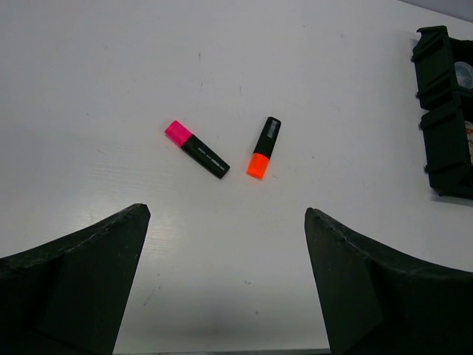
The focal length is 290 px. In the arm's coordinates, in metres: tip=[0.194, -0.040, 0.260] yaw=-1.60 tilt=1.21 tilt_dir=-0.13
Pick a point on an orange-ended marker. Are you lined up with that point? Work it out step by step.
Orange-ended marker: pixel (264, 146)
Going straight down, the gripper lands at: (180, 250)
Offset right in the image ≈ 0.114 m
Offset up in the image ≈ 0.155 m
Image right, in the arm's axes = (cos(yaw), sin(yaw)) = (cos(-1.60), sin(-1.60)) = (-0.029, -1.000)
Image up, in the arm's axes = (-sin(yaw), cos(yaw)) = (1.000, -0.029)
Move = offset right · image right + offset up · image up = 0.114 · (-0.029, -1.000) + 0.155 · (1.000, -0.029) = (0.152, -0.118) m
Target = tip + move = (0.194, -0.040) + (0.152, -0.118) = (0.346, -0.158) m
Length of the move = √(0.152² + (-0.118)²) = 0.192 m
Lined up (within 0.02 m)? 0.192 ≥ 0.02, so no
